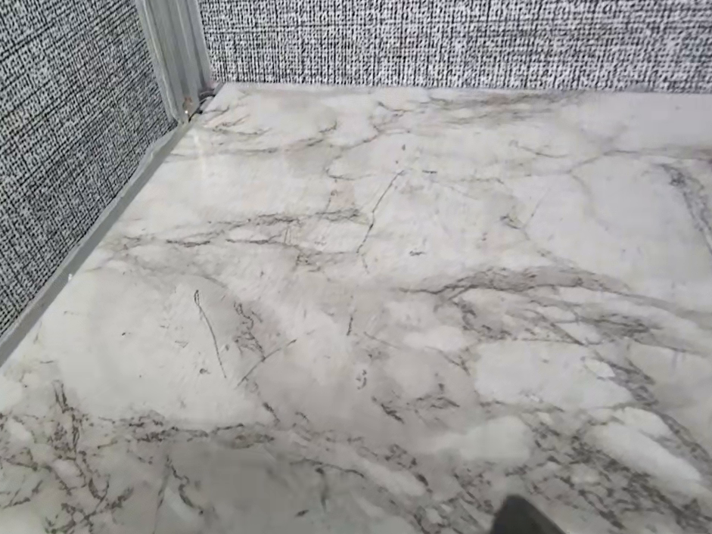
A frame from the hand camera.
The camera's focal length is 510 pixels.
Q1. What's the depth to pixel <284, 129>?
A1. Roughly 40.0 cm from the viewpoint.

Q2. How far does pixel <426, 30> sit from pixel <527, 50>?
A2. Just about 7.9 cm.

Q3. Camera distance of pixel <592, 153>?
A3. The depth is 36.4 cm.

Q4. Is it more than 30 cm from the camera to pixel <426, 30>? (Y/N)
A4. Y

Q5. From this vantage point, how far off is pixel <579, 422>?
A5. 23.8 cm or so.

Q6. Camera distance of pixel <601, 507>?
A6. Estimated at 21.6 cm.

